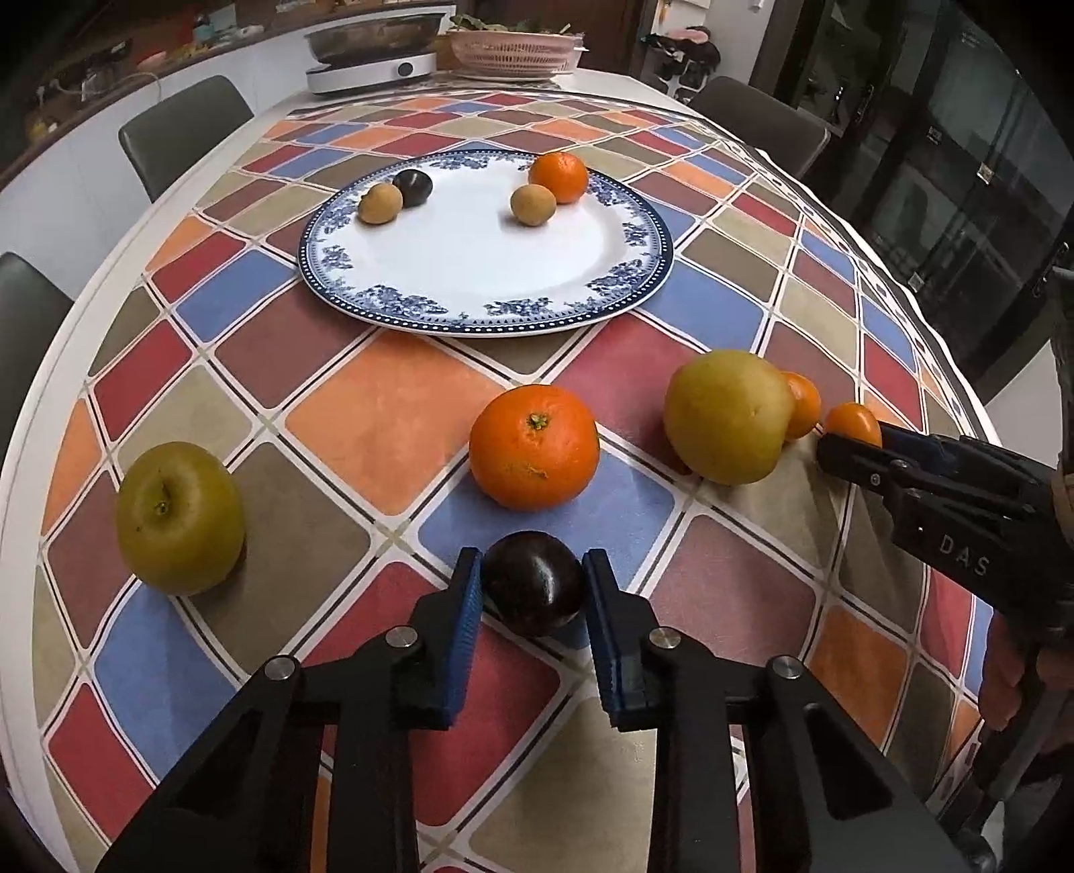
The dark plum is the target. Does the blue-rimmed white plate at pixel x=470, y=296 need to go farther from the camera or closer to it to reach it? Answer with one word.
closer
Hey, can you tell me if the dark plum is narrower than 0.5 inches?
no
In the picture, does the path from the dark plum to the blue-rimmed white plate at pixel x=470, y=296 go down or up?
up
